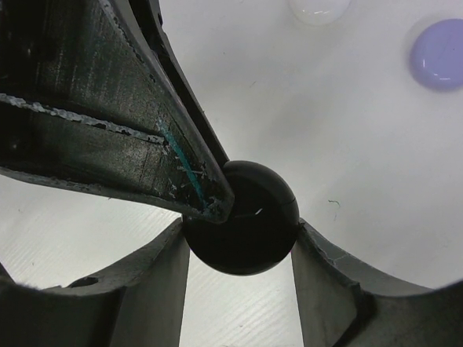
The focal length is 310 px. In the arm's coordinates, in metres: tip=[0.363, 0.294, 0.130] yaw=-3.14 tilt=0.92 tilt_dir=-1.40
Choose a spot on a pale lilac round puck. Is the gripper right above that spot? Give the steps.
Pale lilac round puck: pixel (448, 56)
Spot straight below the gripper: (241, 223)
Offset right in the picture: about 0.130 m
Offset up in the picture: about 0.111 m
Picture right, in the arm's axes = (cos(yaw), sin(yaw)) = (cos(-3.14), sin(-3.14)) = (-1.000, -0.002)
Picture up, in the arm's axes = (-sin(yaw), cos(yaw)) = (0.002, -1.000)
Move = offset right * picture right + offset up * picture up = 0.130 * (-1.000, -0.002) + 0.111 * (0.002, -1.000) = (-0.130, -0.111) m
New position = tip + move = (0.363, 0.294) + (-0.130, -0.111) = (0.233, 0.183) m
Length of the move = sqrt((-0.130)^2 + (-0.111)^2) = 0.171 m
Lined up (within 0.02 m)? 0.171 >= 0.02, so no
